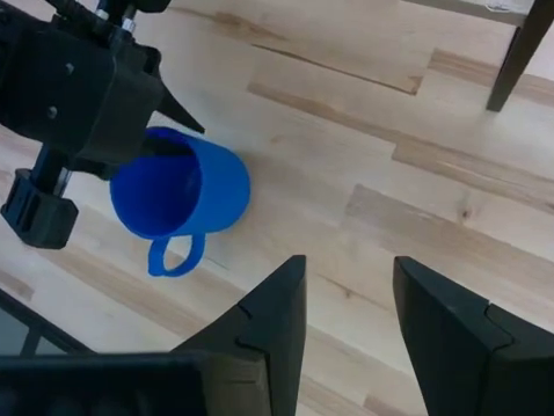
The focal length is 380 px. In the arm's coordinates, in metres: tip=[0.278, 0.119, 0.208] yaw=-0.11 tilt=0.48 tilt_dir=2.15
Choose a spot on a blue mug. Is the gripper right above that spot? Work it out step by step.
Blue mug: at (180, 195)
Where the gripper would land: (418, 229)
Error right in the picture ≈ -0.226 m
Error up in the picture ≈ 0.030 m
Picture right, in the arm's axes = (cos(yaw), sin(yaw)) = (cos(-0.11), sin(-0.11)) = (0.994, -0.110)
Picture up, in the arm's axes = (-sin(yaw), cos(yaw)) = (0.110, 0.994)
Move = error right · picture right + error up · picture up = -0.226 · (0.994, -0.110) + 0.030 · (0.110, 0.994) = (-0.221, 0.055) m
New position = tip + move = (0.278, 0.119) + (-0.221, 0.055) = (0.057, 0.174) m
Length of the move = √((-0.221)² + 0.055²) = 0.228 m
Lined up (within 0.02 m)? 0.228 ≥ 0.02, so no
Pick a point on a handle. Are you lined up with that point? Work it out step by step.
Handle: at (157, 265)
Where the gripper would land: (418, 229)
Error right in the picture ≈ -0.195 m
Error up in the picture ≈ -0.029 m
Picture right, in the arm's axes = (cos(yaw), sin(yaw)) = (cos(-0.11), sin(-0.11)) = (0.994, -0.110)
Picture up, in the arm's axes = (-sin(yaw), cos(yaw)) = (0.110, 0.994)
Move = error right · picture right + error up · picture up = -0.195 · (0.994, -0.110) + (-0.029) · (0.110, 0.994) = (-0.197, -0.007) m
New position = tip + move = (0.278, 0.119) + (-0.197, -0.007) = (0.081, 0.112) m
Length of the move = √((-0.197)² + (-0.007)²) = 0.197 m
Lined up (within 0.02 m)? 0.197 ≥ 0.02, so no
